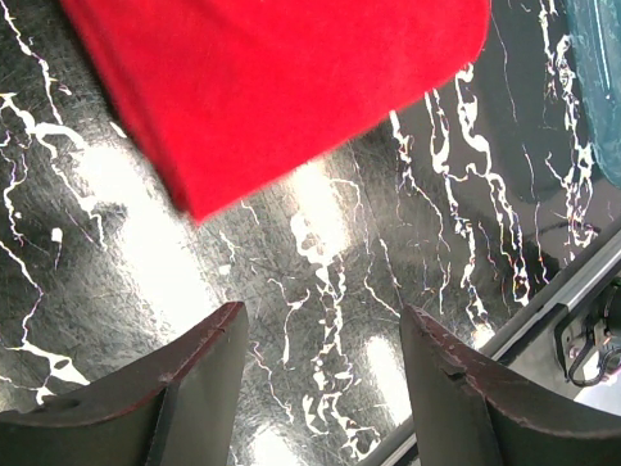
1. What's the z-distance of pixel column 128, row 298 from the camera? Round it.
Around 0.27 m.
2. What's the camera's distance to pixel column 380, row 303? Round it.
About 0.37 m.
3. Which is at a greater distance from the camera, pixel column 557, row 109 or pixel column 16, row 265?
Pixel column 557, row 109 is the farther one.
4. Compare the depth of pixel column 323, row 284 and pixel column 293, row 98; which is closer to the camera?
I'd say pixel column 293, row 98.
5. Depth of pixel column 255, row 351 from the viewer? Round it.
I'd estimate 0.31 m.
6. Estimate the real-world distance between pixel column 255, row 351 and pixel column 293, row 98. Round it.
I'd say 0.16 m.
